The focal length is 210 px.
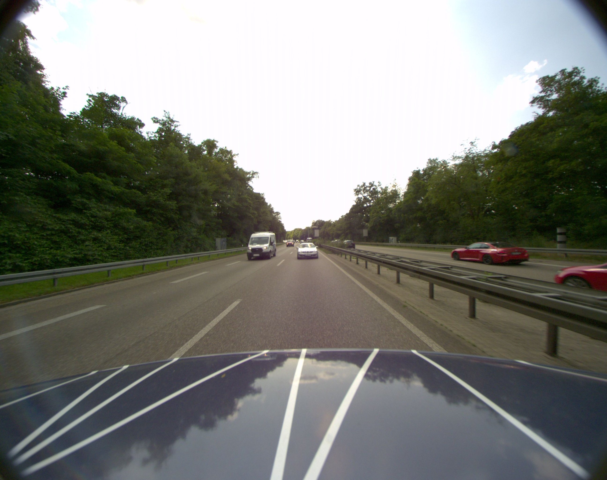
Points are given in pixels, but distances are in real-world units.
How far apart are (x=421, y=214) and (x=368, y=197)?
31.8m

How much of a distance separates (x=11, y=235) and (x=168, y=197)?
916 centimetres

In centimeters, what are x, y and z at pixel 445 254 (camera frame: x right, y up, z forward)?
(1449, -128, 2186)

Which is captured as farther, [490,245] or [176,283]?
[490,245]

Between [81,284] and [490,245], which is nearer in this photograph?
[81,284]

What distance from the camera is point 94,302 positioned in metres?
6.54

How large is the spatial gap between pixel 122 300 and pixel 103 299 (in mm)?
775

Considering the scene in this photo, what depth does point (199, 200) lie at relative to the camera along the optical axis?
2241 cm

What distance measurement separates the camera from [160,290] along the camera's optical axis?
7996 millimetres

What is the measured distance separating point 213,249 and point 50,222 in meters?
15.8

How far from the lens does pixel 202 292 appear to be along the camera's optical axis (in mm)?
7379

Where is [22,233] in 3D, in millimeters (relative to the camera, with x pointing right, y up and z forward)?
(-11492, 379, 8669)

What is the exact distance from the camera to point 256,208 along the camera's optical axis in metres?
43.9

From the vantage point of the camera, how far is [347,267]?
1244 cm

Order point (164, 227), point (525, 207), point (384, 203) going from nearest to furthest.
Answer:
point (164, 227)
point (525, 207)
point (384, 203)

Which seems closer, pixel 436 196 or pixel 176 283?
pixel 176 283

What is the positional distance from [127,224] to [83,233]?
2.75m

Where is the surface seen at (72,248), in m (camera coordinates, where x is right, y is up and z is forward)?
(-11.38, -0.31, 10.43)

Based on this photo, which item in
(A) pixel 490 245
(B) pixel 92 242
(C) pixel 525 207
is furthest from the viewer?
(C) pixel 525 207

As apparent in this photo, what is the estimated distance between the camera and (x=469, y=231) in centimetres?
2519

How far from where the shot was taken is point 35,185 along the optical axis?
10670mm

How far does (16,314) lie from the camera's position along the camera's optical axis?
563 cm

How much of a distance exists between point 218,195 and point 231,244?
934 centimetres
